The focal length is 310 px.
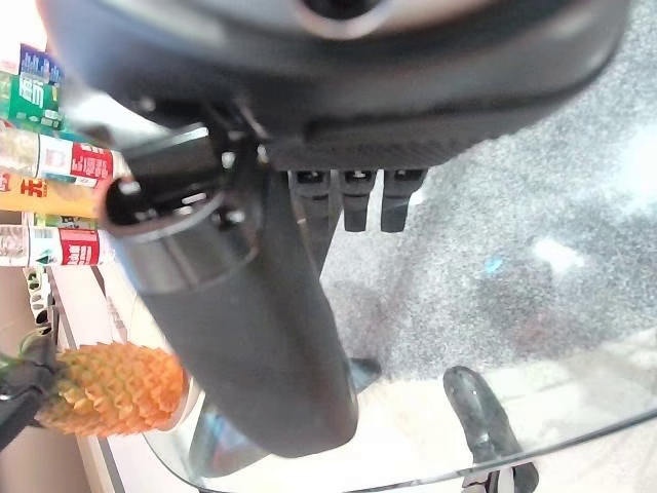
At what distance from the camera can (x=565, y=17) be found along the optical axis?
39 millimetres

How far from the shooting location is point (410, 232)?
55.1 centimetres

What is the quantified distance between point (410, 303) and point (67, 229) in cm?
54.3

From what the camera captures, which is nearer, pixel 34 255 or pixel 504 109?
pixel 504 109

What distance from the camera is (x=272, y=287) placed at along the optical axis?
0.06 m

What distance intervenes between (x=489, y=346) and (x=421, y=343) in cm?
10.5

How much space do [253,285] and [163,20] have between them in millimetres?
42

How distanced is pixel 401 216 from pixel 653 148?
43.3 centimetres

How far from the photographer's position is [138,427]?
0.27 m

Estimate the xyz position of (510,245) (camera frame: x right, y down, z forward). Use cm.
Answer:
(26.8, -1.5, 45.4)

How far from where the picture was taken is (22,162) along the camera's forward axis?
372mm

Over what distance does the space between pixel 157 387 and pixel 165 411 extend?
2.2 cm

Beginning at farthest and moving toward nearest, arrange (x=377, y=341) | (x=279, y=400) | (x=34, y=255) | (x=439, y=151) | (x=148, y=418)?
(x=377, y=341) > (x=34, y=255) > (x=148, y=418) > (x=279, y=400) > (x=439, y=151)

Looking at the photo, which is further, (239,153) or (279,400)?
(279,400)

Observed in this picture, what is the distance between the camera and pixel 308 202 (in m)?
0.13

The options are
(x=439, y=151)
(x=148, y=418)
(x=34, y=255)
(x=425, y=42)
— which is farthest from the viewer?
(x=34, y=255)

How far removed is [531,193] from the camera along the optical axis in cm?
44.2

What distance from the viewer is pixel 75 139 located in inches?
16.21

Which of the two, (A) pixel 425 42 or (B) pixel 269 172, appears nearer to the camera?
(A) pixel 425 42

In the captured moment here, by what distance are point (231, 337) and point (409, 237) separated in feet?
1.69

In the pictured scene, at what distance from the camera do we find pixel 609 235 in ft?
1.28

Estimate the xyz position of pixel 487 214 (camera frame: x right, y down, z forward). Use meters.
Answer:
(0.244, -0.064, 0.475)

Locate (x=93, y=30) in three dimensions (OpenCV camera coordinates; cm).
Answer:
(-2.9, -2.8, 3.8)
